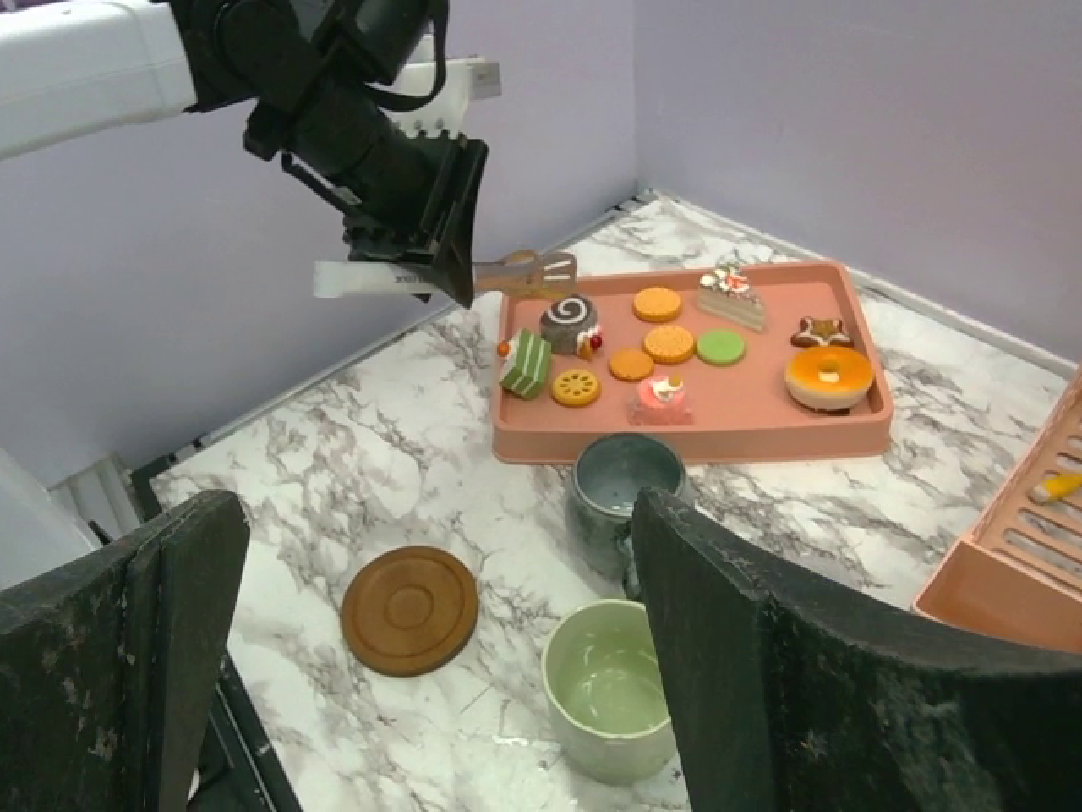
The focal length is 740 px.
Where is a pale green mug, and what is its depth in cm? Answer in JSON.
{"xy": [597, 655], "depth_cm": 48.3}
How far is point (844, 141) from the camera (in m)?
0.713
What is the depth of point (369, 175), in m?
0.451
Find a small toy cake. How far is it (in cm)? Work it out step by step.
Position in the image: (727, 300)
Endpoints: (700, 280), (762, 304)
Size in pixels = √((762 − 700)² + (304 − 280)²) = 66 px
Physical size ≈ 6.4 cm
Distance from the camera = focal length × physical size / size in pixels = 740 × 6.4 / 66 = 71.8 cm
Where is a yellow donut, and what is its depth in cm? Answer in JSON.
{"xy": [827, 371], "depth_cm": 62.4}
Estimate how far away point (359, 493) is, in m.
0.677
